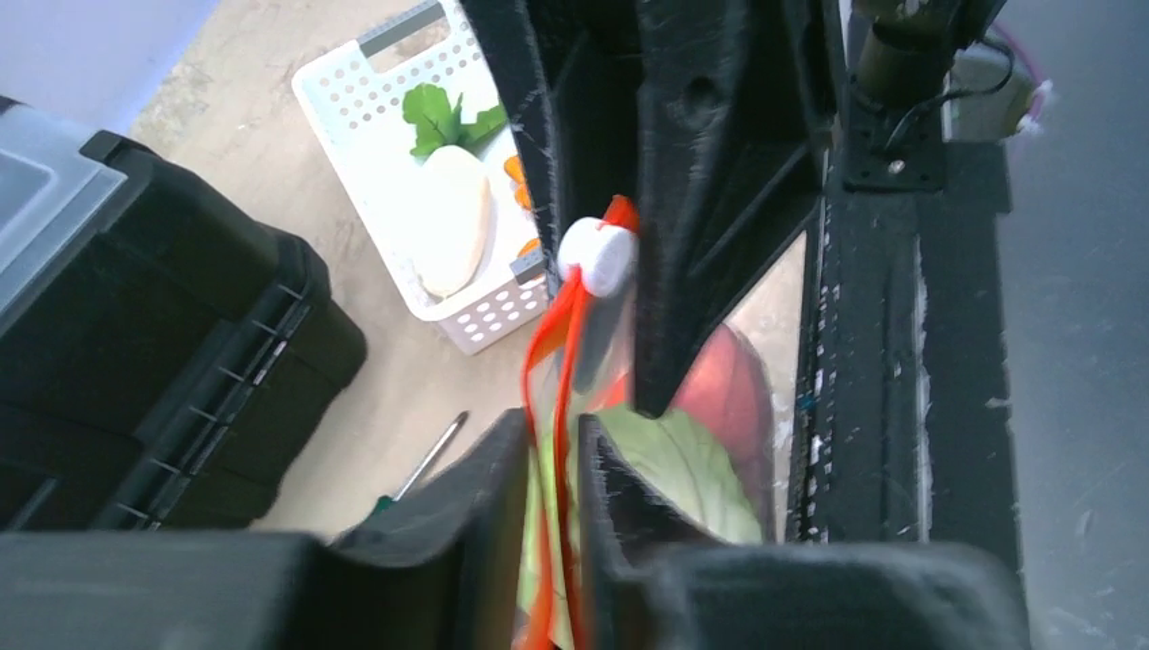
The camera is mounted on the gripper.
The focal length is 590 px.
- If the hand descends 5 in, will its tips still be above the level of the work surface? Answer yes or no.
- Yes
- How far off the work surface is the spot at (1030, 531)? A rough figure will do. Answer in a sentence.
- Its height is 0 in.
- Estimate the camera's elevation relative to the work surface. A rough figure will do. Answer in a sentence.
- It's 15 in up.
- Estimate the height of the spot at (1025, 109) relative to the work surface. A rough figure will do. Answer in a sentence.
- Its height is 0 in.
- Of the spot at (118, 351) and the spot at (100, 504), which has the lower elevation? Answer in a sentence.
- It's the spot at (100, 504).
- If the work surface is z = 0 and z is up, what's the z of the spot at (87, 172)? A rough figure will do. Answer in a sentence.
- It's 8 in up.
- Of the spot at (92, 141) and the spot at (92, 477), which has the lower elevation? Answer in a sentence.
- It's the spot at (92, 477).
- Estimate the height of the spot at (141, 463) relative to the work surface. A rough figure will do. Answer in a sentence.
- It's 5 in up.
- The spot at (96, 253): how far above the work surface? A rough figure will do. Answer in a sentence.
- Its height is 8 in.
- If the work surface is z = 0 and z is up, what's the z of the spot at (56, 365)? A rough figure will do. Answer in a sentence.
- Its height is 7 in.
